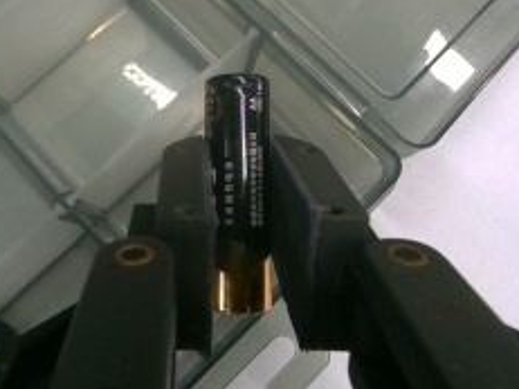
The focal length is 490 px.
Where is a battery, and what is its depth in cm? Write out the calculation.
Pixel: (237, 93)
Edges: (236, 75), (239, 313)
Size in the image = √((239 − 236)² + (313 − 75)²) = 238 px
Physical size ≈ 4.4 cm
Distance from the camera = focal length × physical size ÷ size in the image = 490 × 4.4 ÷ 238 = 9.1 cm
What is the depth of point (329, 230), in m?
0.071
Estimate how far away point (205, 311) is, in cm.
7.3
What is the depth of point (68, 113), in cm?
15.9
